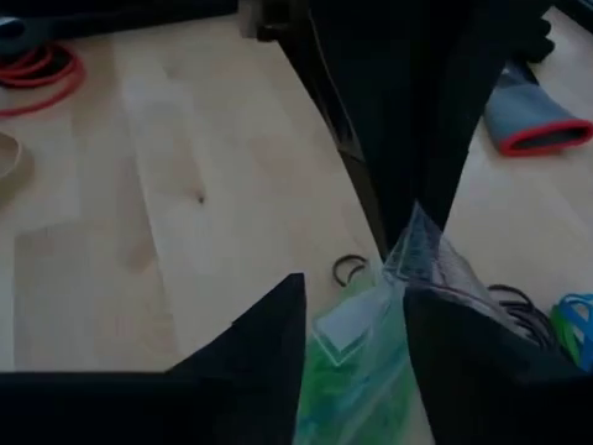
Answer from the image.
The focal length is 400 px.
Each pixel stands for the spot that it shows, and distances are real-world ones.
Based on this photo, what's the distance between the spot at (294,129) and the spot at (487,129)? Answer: 17.0 centimetres
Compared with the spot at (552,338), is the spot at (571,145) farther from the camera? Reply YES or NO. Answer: YES
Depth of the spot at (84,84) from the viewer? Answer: 36.7 centimetres
